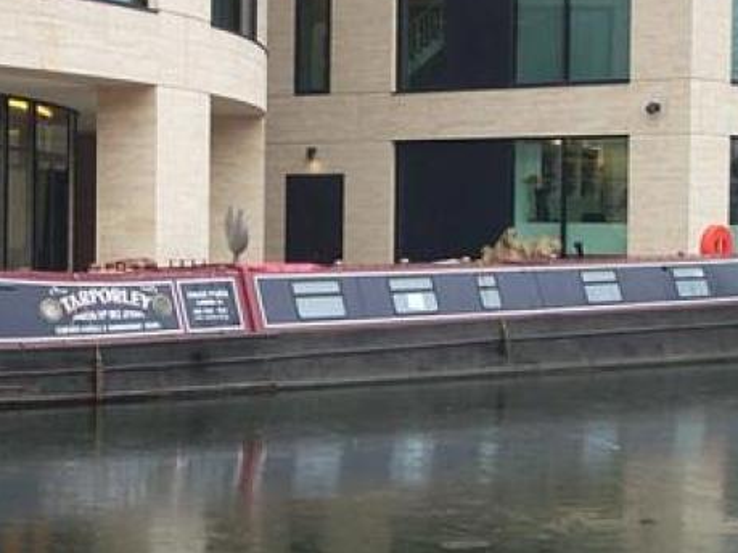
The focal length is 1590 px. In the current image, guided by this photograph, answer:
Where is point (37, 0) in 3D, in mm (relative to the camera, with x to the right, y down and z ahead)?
(-4658, -3878, 22204)

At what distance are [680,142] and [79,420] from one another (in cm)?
1846

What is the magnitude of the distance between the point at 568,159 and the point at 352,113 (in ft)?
17.3

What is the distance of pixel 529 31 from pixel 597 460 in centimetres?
2070

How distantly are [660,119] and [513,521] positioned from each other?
72.3 feet

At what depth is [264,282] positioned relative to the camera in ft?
64.6

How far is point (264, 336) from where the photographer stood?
1921cm

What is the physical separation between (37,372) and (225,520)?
22.1 feet

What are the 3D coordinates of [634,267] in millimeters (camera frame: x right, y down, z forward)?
(3990, -133, 23894)

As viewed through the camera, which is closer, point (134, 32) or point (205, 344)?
point (205, 344)

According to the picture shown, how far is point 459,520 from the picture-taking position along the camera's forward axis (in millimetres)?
11097

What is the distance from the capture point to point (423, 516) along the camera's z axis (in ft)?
36.7

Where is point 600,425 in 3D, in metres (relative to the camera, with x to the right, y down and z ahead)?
(2.45, 1.57, 16.81)

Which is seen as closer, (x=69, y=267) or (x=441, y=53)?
(x=69, y=267)

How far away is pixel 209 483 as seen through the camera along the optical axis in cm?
1251

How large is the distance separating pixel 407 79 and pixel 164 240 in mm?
12219

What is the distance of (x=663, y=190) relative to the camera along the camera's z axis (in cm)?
3192

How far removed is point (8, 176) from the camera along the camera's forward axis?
25479 mm

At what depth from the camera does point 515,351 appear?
2190cm

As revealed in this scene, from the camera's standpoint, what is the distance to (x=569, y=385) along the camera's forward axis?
68.7 feet

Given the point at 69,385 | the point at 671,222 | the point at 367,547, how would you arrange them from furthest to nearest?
1. the point at 671,222
2. the point at 69,385
3. the point at 367,547

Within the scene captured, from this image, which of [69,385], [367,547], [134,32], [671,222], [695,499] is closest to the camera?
[367,547]

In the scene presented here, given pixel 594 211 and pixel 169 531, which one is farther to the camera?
pixel 594 211
